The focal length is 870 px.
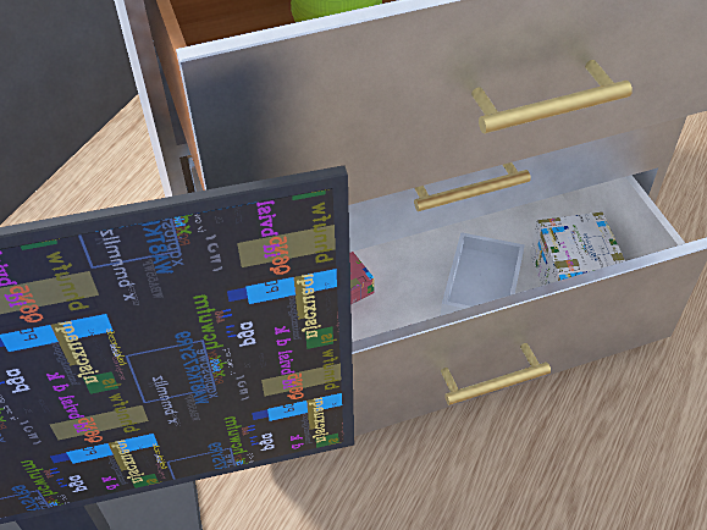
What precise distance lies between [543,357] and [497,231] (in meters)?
0.21

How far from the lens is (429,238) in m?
1.02

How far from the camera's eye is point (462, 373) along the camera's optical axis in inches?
32.72

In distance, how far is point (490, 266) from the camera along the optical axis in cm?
98.4

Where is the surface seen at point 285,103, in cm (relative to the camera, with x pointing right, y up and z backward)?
(-4.1, 9.6, -51.8)

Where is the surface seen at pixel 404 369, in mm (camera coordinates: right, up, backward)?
(47, -95, -790)

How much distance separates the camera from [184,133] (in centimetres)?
64.5

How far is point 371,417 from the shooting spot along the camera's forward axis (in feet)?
2.74

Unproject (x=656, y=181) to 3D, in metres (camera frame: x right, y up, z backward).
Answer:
(0.309, 0.085, -0.892)

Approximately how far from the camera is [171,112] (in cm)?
67.1

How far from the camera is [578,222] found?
0.95 metres

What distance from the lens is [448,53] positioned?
0.53 m

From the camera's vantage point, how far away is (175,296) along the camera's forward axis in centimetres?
52.1

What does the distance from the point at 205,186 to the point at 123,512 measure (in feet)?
1.33
